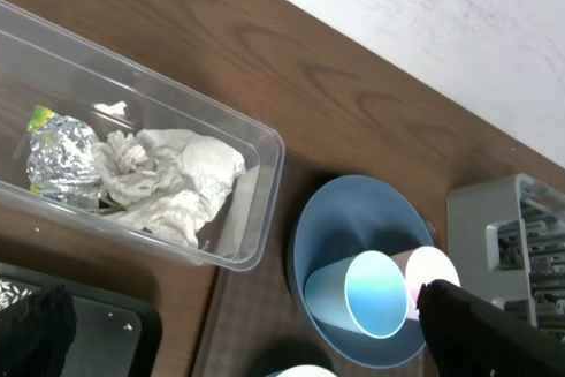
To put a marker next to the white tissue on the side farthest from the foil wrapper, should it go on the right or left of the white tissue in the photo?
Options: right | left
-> right
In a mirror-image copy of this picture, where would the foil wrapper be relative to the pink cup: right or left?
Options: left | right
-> right
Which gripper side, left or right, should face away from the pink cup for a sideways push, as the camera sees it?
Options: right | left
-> left
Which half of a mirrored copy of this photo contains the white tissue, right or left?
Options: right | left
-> right
